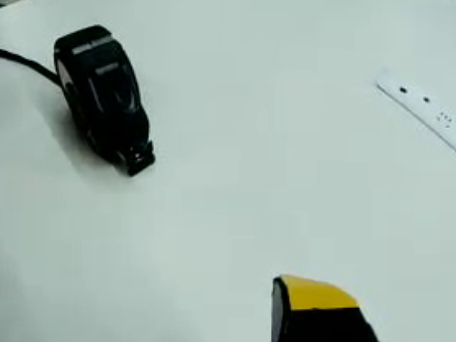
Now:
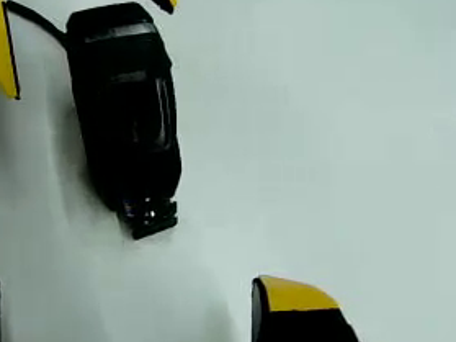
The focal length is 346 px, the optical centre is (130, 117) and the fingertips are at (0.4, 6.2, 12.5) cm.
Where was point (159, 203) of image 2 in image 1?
[140, 148]
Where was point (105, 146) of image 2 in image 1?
[98, 115]
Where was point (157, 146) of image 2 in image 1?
[131, 110]
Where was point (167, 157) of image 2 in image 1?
[138, 116]
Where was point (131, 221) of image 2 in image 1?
[125, 164]
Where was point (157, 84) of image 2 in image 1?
[124, 68]
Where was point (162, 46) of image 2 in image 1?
[121, 47]
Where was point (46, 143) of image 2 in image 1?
[47, 134]
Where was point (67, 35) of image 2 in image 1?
[58, 53]
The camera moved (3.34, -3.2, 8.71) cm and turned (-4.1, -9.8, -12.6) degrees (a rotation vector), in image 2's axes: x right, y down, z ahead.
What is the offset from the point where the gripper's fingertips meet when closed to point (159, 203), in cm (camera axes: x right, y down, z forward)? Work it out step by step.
Match in image 1: (140, 148)
Lens distortion: small
Corrected for the turn = (140, 148) rotated by (4.1, 9.8, 12.6) degrees = (195, 132)
Shift in y = 132 - 203 = -71 px
Pixels from centre = 132 - 117 = 15 px
Depth = (focal length · move down - pixels from centre · move ahead) / shift = (346 · (-3.2) - 15 · 8.71) / (-71) = (-1107.2 - 130.65) / (-71) = -1237.85 / (-71) = 17.4 cm
Right of the camera = (x - centre x) · depth / focal length = (159 - 130) · 17.4 / 346 = 1.5 cm
Down from the camera = (y - centre y) · depth / focal length = (203 - 117) · 17.4 / 346 = 4.3 cm
Offset = (right, down, depth) - fingertips = (1.5, 4.3, 17.4) - (0.4, 6.2, 12.5) = (1.1, -1.9, 4.9) cm
Would the fingertips close on that exact spot? no
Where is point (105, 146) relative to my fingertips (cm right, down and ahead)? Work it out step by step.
Match in image 1: (98, 115)
Lens distortion: small
Corrected for the turn = (98, 115) rotated by (4.1, 9.8, 12.6) degrees = (161, 90)
Shift in x = 161 - 105 = 56 px
Pixels from centre = 161 - 130 = 31 px
Depth = (focal length · move right - pixels from centre · move ahead) / shift = (346 · 3.34 - 31 · 8.71) / 56 = (1155.64 - 270.01) / 56 = 885.63 / 56 = 15.8 cm
Right of the camera = (x - centre x) · depth / focal length = (105 - 130) · 15.8 / 346 = -1.1 cm
Down from the camera = (y - centre y) · depth / focal length = (146 - 117) · 15.8 / 346 = 1.3 cm
Offset = (right, down, depth) - fingertips = (-1.1, 1.3, 15.8) - (0.4, 6.2, 12.5) = (-1.5, -4.9, 3.3) cm
Would the fingertips close on that exact spot? no
